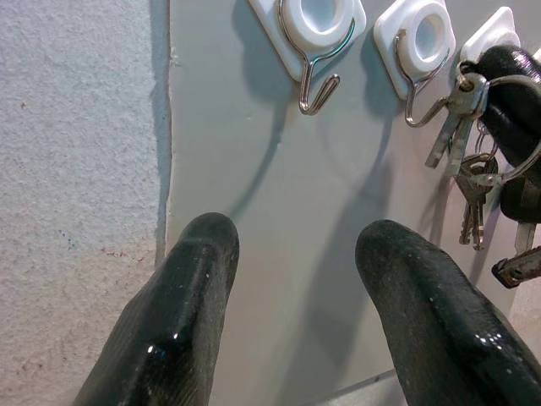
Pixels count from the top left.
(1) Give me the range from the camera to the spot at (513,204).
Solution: 9.0 inches, roughly.
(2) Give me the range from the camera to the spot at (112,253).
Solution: 5.0 inches, roughly.
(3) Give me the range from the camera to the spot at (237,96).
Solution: 5.1 inches, roughly.
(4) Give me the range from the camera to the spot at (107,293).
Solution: 5.1 inches, roughly.
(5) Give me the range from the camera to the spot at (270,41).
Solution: 5.1 inches, roughly.
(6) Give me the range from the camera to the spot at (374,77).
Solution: 6.2 inches, roughly.
